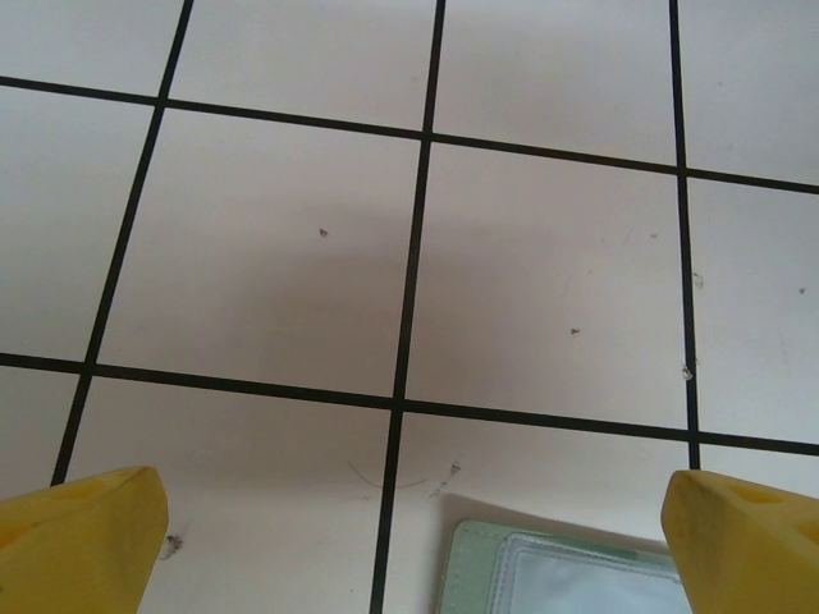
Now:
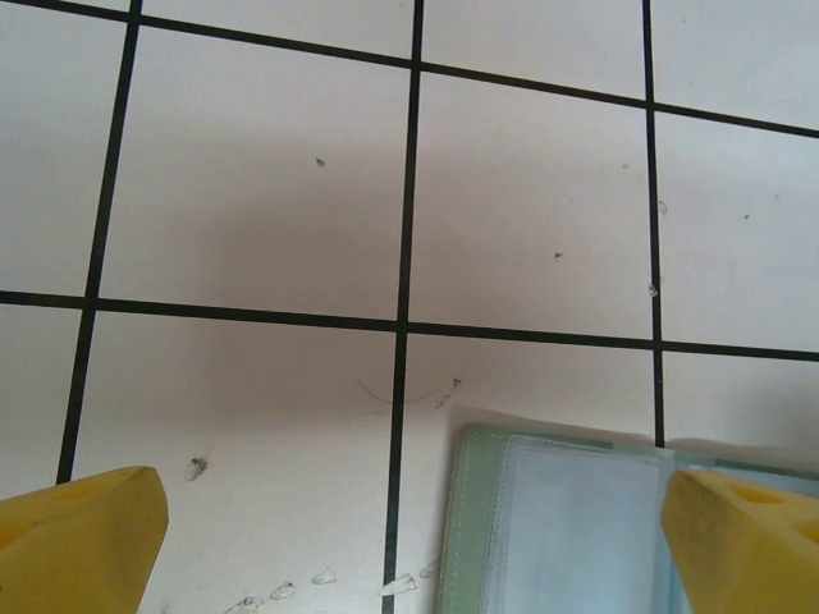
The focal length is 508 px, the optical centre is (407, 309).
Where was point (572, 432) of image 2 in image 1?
[589, 535]
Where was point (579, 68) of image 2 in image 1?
[601, 135]
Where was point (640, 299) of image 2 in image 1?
[672, 383]
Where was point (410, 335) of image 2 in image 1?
[406, 414]
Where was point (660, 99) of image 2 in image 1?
[694, 164]
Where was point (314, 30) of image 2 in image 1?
[327, 106]
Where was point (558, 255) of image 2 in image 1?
[575, 331]
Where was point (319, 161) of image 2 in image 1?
[322, 232]
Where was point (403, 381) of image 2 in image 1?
[396, 465]
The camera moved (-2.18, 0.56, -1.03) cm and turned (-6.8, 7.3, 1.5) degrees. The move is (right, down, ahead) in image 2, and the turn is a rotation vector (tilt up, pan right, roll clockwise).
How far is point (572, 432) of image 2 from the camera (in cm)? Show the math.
In image 1: (589, 535)
Lens distortion: small
Without the rotation = (589, 535) rotated by (6.8, -7.3, -1.5) degrees = (517, 456)
Parallax in x = 517 − 572 = -55 px
Pixels from centre = 517 − 407 = 110 px
Depth = (focal length × move right − pixels from centre × move ahead) ÷ parallax = (508 × (-2.18) − 110 × (-1.03)) ÷ (-55) = (-1107.44 − (-113.3)) ÷ (-55) = -994.14 ÷ (-55) = 18.1 cm
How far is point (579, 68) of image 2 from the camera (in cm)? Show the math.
In image 1: (601, 135)
Lens distortion: small
Without the rotation = (601, 135) rotated by (6.8, -7.3, -1.5) degrees = (532, 69)
Parallax in x = 532 − 579 = -47 px
Pixels from centre = 532 − 407 = 125 px
Depth = (focal length × move right − pixels from centre × move ahead) ÷ parallax = (508 × (-2.18) − 125 × (-1.03)) ÷ (-47) = (-1107.44 − (-128.75)) ÷ (-47) = -978.69 ÷ (-47) = 20.8 cm
